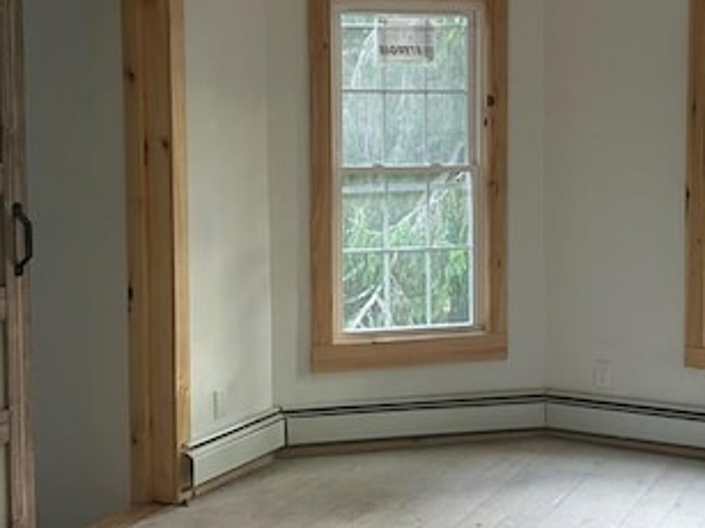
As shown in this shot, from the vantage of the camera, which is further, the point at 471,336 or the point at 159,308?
the point at 471,336

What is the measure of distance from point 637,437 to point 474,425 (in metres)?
0.74

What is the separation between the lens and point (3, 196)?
11.2 feet

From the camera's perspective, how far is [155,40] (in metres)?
4.15

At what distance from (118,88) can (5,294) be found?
116cm

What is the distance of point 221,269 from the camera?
455cm

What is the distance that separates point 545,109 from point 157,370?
6.90ft

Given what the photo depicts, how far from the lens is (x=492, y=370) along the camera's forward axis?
16.8 ft

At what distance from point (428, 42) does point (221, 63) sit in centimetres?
100

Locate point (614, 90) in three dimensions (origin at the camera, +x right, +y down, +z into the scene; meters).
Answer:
(1.18, -0.78, 4.85)

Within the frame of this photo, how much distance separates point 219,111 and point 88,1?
2.19 feet

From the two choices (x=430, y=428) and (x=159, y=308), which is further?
(x=430, y=428)

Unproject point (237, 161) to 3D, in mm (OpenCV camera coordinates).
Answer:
(-478, -430, 4596)

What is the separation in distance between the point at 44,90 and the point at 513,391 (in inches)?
97.6

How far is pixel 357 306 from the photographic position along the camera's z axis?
4993 millimetres

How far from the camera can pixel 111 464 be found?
4.50 meters

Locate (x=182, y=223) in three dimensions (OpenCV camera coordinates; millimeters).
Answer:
(-654, -158, 4268)

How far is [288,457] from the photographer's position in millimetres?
4886

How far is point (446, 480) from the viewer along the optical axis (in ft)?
14.9

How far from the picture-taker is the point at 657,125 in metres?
4.77
